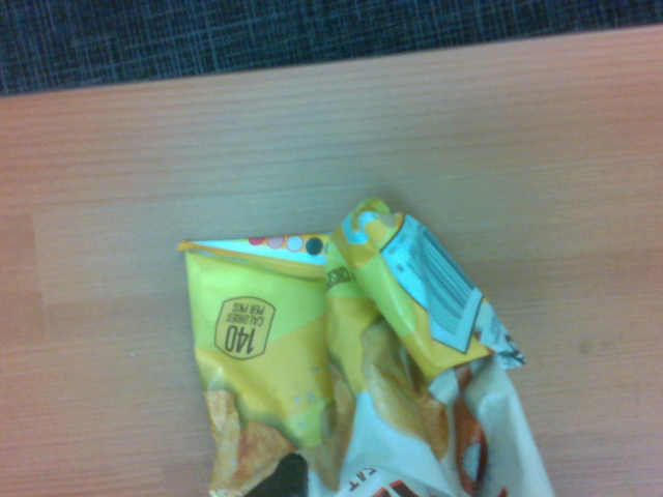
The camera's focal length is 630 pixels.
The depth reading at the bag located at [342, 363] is 15.6 cm.
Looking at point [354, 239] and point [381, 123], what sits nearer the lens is point [354, 239].
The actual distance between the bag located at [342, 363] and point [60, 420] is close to 10.0 cm.
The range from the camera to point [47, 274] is 19.6 cm.
